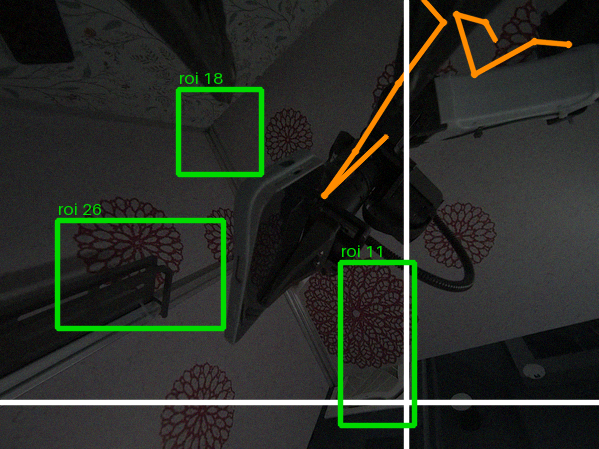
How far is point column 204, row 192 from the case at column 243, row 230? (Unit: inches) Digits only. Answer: 28.3
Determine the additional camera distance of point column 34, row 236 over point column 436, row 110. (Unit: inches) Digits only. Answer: 7.6
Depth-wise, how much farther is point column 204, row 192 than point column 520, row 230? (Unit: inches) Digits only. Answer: 7.7
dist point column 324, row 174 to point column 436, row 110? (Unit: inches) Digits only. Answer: 5.2
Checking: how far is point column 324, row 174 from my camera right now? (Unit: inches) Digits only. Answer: 10.4
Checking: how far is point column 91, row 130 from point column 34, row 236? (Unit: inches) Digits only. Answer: 10.3
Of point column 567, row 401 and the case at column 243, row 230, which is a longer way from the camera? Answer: point column 567, row 401
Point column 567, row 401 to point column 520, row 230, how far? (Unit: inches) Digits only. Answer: 113.2
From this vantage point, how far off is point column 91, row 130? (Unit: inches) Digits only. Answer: 23.5
